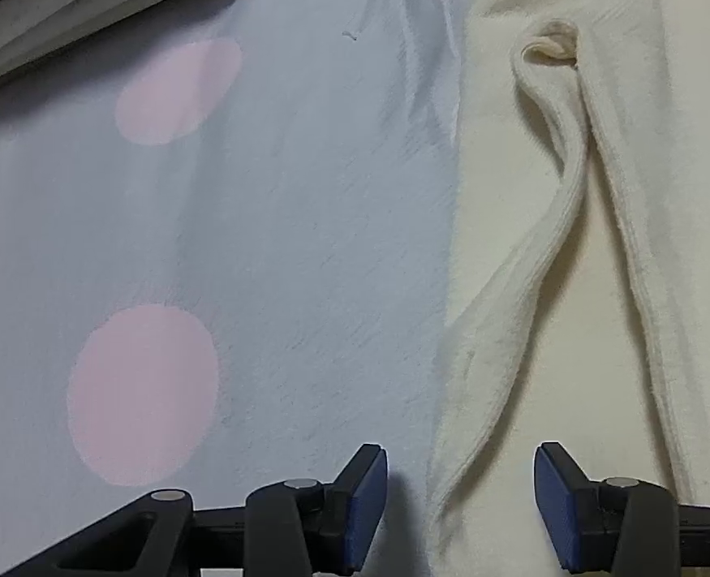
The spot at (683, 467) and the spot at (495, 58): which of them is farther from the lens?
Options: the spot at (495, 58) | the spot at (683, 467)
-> the spot at (495, 58)
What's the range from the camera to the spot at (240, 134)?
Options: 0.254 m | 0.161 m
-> 0.254 m
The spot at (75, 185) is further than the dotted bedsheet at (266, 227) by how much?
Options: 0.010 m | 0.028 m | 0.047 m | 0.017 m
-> 0.047 m
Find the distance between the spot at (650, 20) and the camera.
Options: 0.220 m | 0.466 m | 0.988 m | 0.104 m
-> 0.220 m
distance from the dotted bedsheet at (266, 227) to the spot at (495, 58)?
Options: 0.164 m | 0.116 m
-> 0.116 m
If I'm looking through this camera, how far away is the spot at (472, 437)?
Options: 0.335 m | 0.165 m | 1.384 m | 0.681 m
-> 0.165 m
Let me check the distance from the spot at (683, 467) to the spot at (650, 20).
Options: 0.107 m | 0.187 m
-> 0.187 m
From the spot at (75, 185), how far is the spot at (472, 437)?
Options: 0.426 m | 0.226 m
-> 0.226 m
